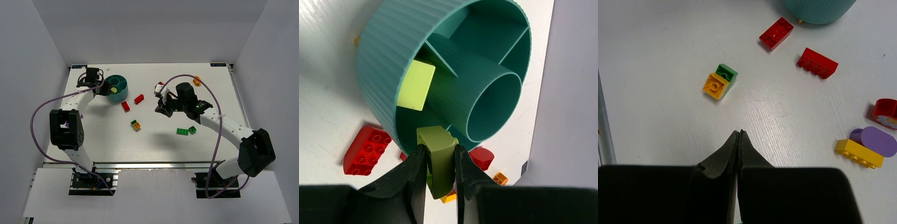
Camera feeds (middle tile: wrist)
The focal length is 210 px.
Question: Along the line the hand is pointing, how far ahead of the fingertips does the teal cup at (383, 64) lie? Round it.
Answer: 3 cm

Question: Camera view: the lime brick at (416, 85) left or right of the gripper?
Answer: left

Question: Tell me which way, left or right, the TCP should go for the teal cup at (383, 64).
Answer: left

